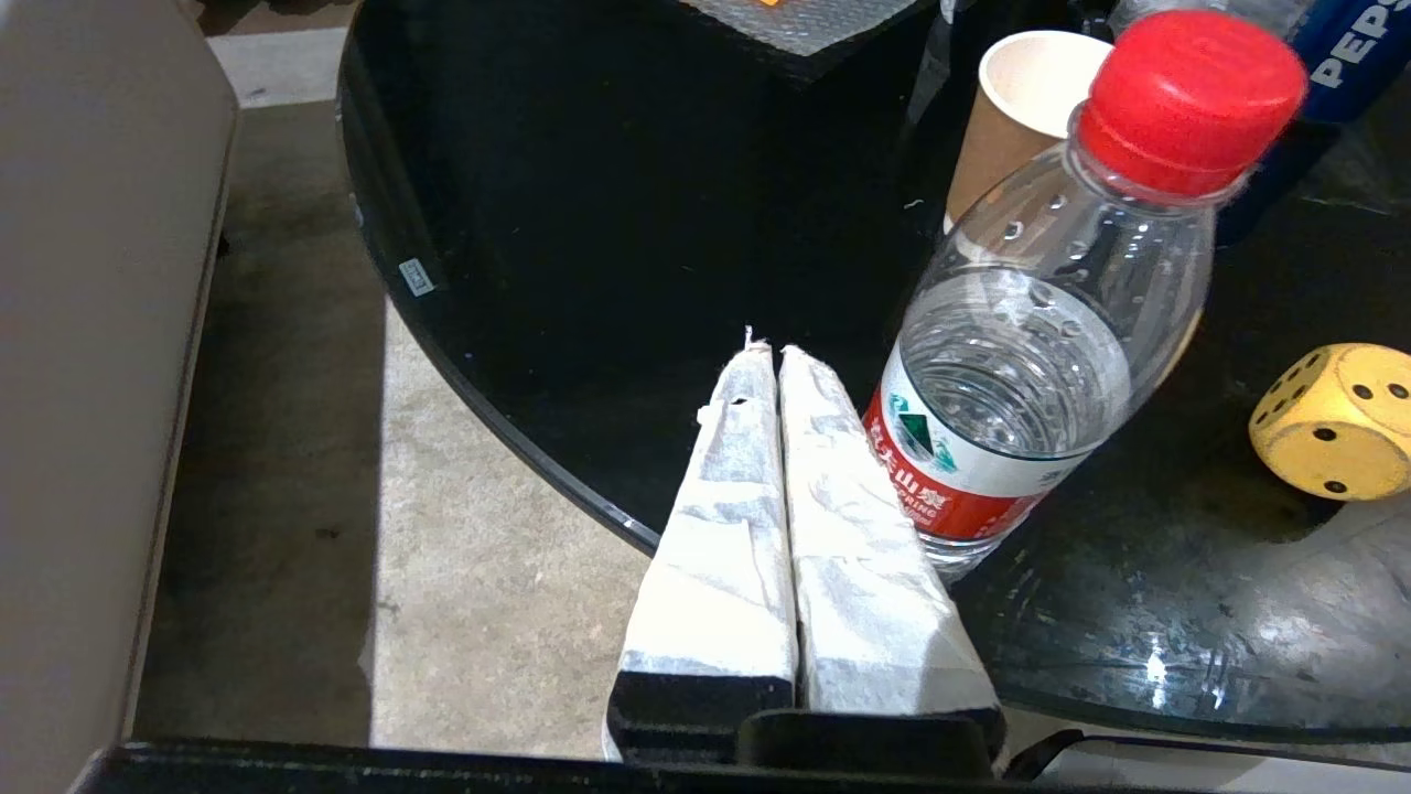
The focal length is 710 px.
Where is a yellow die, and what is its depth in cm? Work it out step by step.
Location: (1336, 421)
Edge pixels: (1329, 344), (1329, 499)
Apparent size = 499 - 344 = 155 px
Real size ≈ 6.7 cm
Depth = focal length · real size / apparent size = 710 · 6.7 / 155 = 30.7 cm
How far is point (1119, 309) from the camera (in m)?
0.156
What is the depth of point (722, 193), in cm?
41.0
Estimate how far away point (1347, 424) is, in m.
0.284
